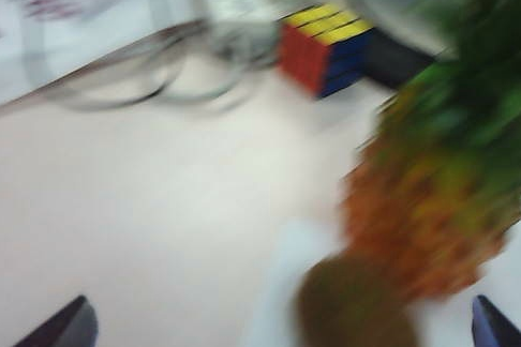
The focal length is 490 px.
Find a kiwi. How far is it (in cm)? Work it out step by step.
Pixel: (356, 325)
Opposite edges: (297, 312), (405, 312)
Size in pixels = 405 - 297 = 108 px
True size ~ 5.2 cm
Depth = focal length * true size / size in pixels = 490 * 5.2 / 108 = 23.6 cm
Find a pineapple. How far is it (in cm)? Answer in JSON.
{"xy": [444, 175], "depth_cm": 23.1}
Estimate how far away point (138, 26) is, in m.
0.419
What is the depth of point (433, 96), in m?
0.241
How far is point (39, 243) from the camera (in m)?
0.273
